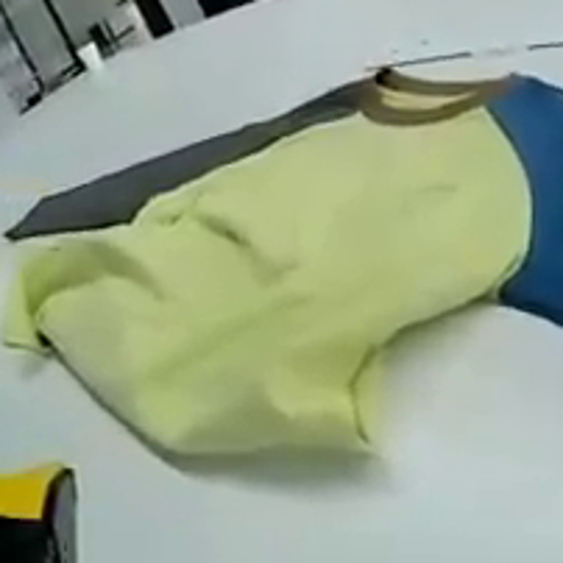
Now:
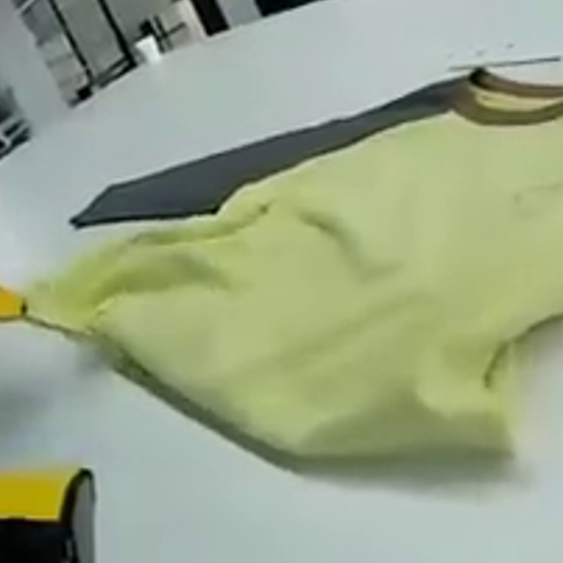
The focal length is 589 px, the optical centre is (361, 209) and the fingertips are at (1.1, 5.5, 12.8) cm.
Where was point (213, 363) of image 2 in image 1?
[118, 364]
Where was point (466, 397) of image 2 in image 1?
[314, 400]
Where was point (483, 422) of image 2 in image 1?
[330, 424]
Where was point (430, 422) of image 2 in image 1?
[281, 423]
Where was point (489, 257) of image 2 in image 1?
[374, 259]
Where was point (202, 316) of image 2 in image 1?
[113, 320]
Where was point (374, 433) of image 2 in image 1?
[238, 433]
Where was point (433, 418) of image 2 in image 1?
[282, 420]
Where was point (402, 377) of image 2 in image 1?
[258, 381]
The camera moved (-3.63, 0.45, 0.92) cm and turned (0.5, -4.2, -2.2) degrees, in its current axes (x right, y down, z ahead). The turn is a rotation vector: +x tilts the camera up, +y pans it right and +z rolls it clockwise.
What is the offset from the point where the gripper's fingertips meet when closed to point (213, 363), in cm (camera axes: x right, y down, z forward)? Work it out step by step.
In image 1: (118, 364)
Lens distortion: too large to triangulate
Depth by eye ≈ 27.5 cm
Right of the camera ≈ -7.2 cm
Down from the camera ≈ 7.5 cm
From the fingertips = (right, down, depth) - fingertips = (-7.2, 7.5, 27.5) - (1.1, 5.5, 12.8) = (-8.3, 2.0, 14.7) cm
Would the fingertips close on that exact spot? no
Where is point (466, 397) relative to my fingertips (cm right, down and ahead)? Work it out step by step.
In image 1: (314, 400)
Lens distortion: small
Corrected for the turn = (314, 400) rotated by (-0.5, 4.2, 2.2) degrees = (350, 404)
Shift in x = 350 - 466 = -116 px
Pixels from centre = 350 - 361 = -11 px
Depth = (focal length × move right - pixels from centre × move ahead) / shift = (589 × (-3.63) - (-11) × 0.92) / (-116) = (-2138.07 - (-10.12)) / (-116) = -2127.95 / (-116) = 18.3 cm
Right of the camera ≈ 3.4 cm
Down from the camera ≈ 6.1 cm
From the fingertips = (right, down, depth) - fingertips = (3.4, 6.1, 18.3) - (1.1, 5.5, 12.8) = (2.3, 0.6, 5.5) cm
Would the fingertips close on that exact spot? no
